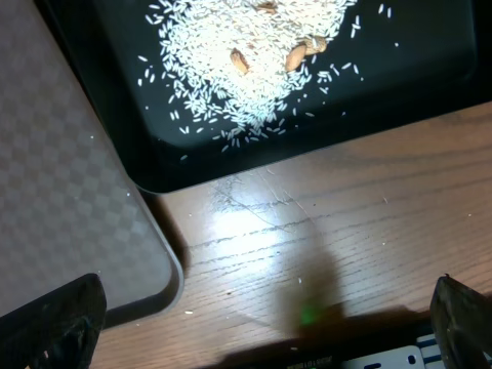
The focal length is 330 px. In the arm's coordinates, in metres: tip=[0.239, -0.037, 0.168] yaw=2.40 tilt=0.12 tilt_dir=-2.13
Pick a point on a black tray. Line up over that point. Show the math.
Black tray: pixel (443, 55)
Spot straight below the gripper: (269, 157)
Gap right in the picture ~ 0.124 m
Gap up in the picture ~ 0.078 m
Picture right, in the arm's axes = (cos(yaw), sin(yaw)) = (cos(2.40), sin(2.40)) = (-0.737, 0.675)
Picture up, in the arm's axes = (-sin(yaw), cos(yaw)) = (-0.675, -0.737)
Move = gap right * picture right + gap up * picture up = 0.124 * (-0.737, 0.675) + 0.078 * (-0.675, -0.737) = (-0.144, 0.026) m
Target = tip + move = (0.239, -0.037) + (-0.144, 0.026) = (0.095, -0.011) m
Distance to move = sqrt((-0.144)**2 + 0.026**2) = 0.146 m
Lined up already (within 0.02 m)? 0.146 >= 0.02, so no
